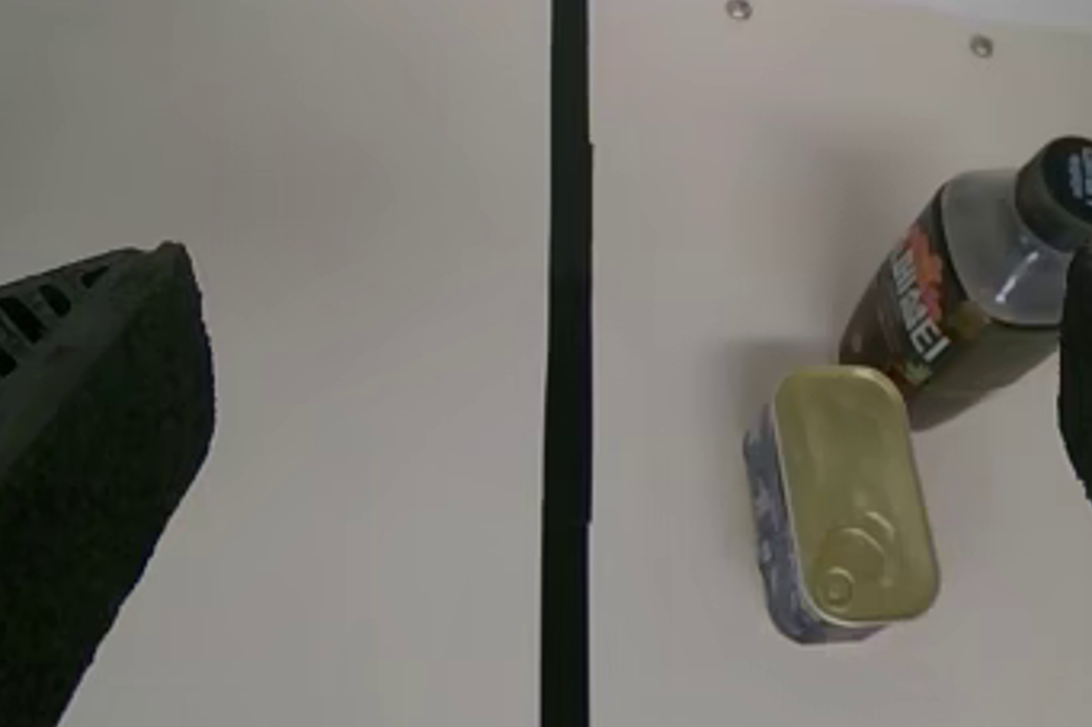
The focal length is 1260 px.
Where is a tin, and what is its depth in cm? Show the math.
Position in the image: (853, 504)
Endpoints: (809, 371), (862, 638)
Size in pixels = sqrt((862 - 809)^2 + (638 - 371)^2) = 272 px
Actual size ≈ 10.2 cm
Depth = focal length * actual size / size in pixels = 1260 * 10.2 / 272 = 47.2 cm
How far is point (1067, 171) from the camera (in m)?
0.44
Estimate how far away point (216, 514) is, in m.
0.45
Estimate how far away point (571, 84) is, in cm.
59.9
